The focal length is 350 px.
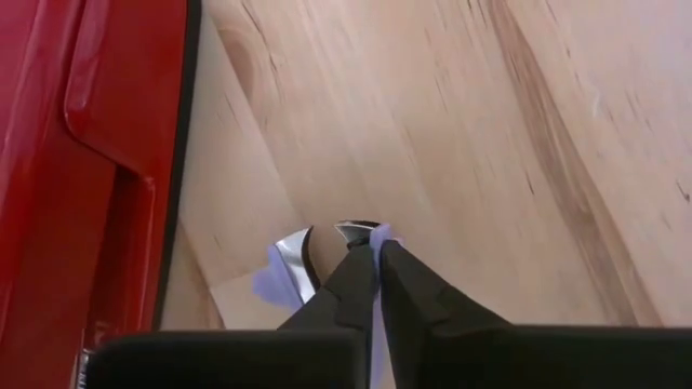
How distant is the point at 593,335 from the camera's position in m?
0.035

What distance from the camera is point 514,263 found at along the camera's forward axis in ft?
0.399

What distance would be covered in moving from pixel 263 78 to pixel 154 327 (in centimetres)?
10.8

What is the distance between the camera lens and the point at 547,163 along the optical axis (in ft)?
0.385

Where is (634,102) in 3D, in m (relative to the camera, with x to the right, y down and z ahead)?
(0.094, -0.031, 0.112)

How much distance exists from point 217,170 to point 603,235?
0.456ft

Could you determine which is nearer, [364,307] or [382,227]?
[364,307]

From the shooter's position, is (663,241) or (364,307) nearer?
(364,307)

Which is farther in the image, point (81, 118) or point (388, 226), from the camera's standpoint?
point (388, 226)

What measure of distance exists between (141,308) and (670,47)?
7.89 inches

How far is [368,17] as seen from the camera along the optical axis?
0.120 metres

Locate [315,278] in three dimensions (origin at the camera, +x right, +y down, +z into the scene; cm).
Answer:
(-1.1, 3.0, 13.0)

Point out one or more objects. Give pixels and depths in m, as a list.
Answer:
- stapler remover (289, 265): 0.129 m

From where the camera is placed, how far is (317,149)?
0.127m

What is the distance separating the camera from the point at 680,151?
0.112 meters

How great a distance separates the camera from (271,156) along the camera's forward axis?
0.428 feet

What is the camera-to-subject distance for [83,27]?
9.1 cm

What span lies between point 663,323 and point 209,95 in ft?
0.585
